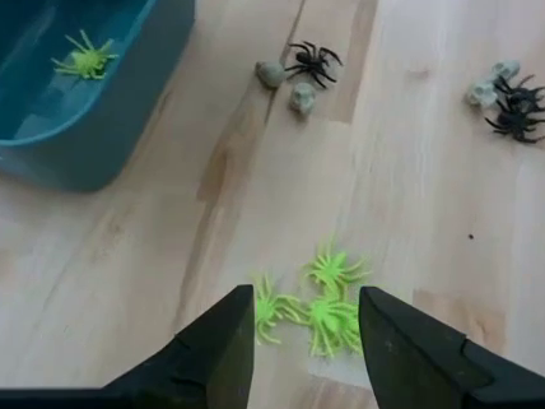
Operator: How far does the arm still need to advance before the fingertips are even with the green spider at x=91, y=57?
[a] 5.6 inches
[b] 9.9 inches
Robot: [a] 5.6 inches
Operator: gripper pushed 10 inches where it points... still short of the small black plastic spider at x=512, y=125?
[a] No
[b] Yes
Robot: [a] No
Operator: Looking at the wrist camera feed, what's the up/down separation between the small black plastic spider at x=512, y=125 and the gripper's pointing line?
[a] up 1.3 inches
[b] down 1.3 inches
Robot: [a] up 1.3 inches
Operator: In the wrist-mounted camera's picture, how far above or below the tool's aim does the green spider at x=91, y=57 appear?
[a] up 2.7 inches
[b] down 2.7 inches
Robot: [a] up 2.7 inches
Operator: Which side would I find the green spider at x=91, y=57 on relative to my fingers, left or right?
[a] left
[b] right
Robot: [a] left
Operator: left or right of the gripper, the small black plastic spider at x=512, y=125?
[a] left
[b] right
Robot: [b] right
